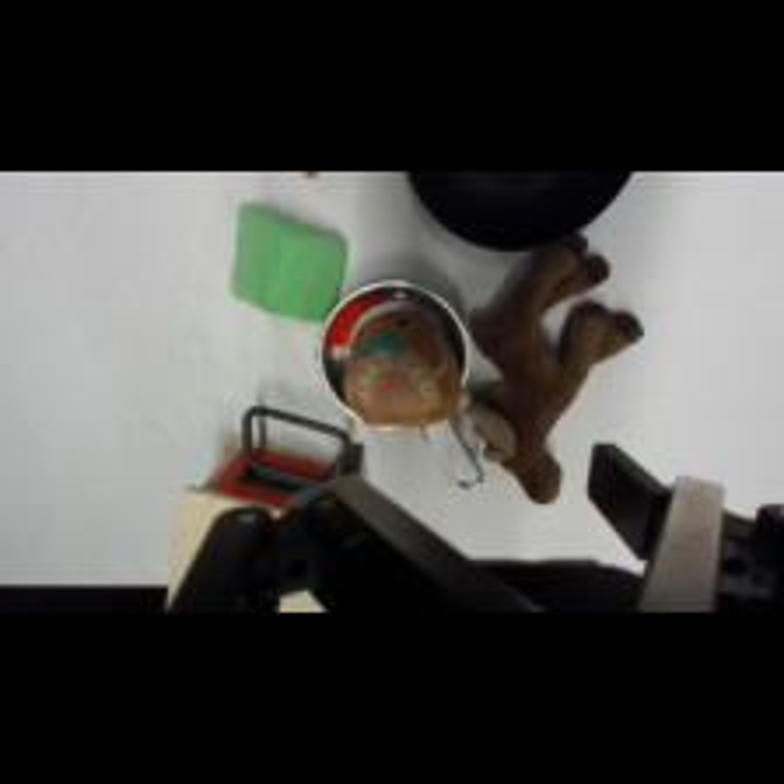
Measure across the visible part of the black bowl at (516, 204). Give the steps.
Real span: about 13.0 cm
Edges: (429, 212), (604, 208)
Span in pixels = sqrt((604 - 429)^2 + (212 - 208)^2) = 175 px
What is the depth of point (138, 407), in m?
0.45
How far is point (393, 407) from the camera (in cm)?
34.4
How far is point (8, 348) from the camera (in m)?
0.43
